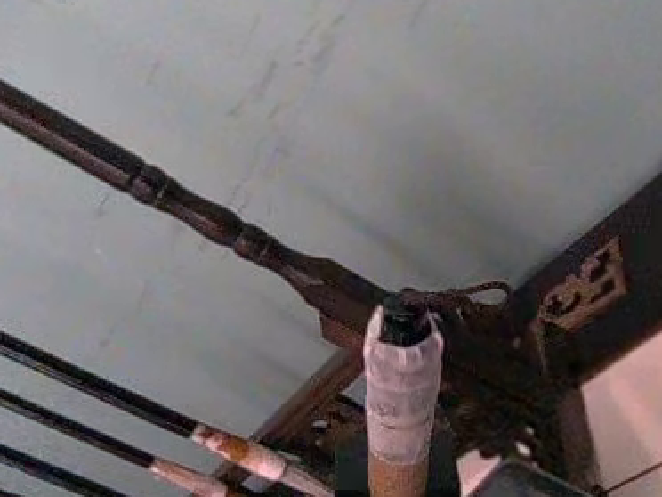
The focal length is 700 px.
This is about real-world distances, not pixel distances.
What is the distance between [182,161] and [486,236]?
169 mm

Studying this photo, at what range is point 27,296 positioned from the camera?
472 mm

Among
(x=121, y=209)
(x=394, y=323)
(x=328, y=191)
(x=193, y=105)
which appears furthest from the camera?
(x=121, y=209)

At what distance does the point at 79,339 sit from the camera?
0.497m

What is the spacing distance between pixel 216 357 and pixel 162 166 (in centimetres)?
16.1

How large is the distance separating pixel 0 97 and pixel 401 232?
22.2cm

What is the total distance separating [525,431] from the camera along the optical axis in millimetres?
270

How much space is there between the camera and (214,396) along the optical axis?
1.711 feet

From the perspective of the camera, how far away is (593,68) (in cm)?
30.8

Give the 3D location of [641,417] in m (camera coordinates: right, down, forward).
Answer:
(0.120, 0.065, 0.266)

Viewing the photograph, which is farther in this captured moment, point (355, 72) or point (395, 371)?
point (355, 72)

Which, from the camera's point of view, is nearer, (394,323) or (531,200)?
(394,323)

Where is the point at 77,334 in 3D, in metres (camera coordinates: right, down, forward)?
(-0.175, 0.059, 0.492)

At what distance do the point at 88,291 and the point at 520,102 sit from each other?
0.296 m

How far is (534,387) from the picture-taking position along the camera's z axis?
0.943 feet

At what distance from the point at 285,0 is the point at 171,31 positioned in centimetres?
5.7

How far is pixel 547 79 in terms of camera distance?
31.5 cm

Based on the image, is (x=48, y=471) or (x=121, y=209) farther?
(x=121, y=209)

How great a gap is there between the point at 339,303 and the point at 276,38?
0.444 ft

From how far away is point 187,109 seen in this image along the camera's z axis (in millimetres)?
353

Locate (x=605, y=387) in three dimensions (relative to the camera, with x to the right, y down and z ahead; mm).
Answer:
(116, 58, 290)

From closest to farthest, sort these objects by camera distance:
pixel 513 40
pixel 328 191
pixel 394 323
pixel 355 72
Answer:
pixel 394 323 → pixel 513 40 → pixel 355 72 → pixel 328 191

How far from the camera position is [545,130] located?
1.091 feet
